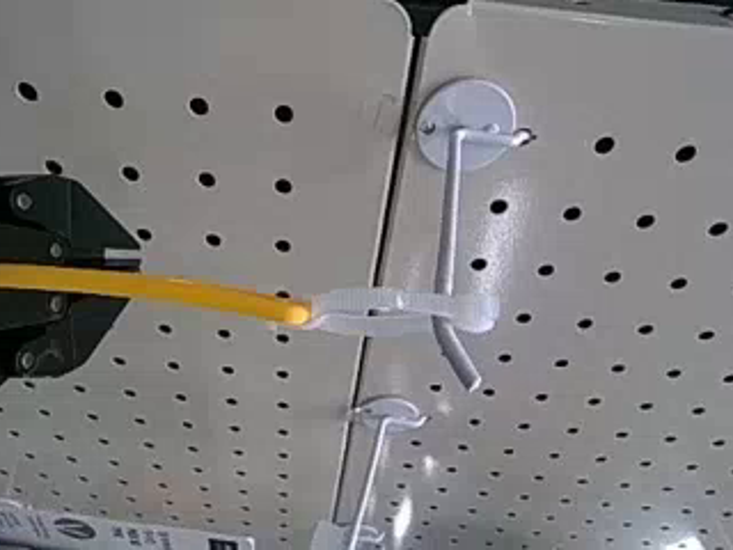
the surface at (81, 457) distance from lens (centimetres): 32.7
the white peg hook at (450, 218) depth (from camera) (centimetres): 14.0
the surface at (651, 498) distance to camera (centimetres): 34.8
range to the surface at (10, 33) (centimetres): 14.9
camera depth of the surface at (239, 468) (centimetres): 33.4
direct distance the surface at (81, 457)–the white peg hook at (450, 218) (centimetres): 32.0
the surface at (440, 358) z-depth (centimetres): 25.3
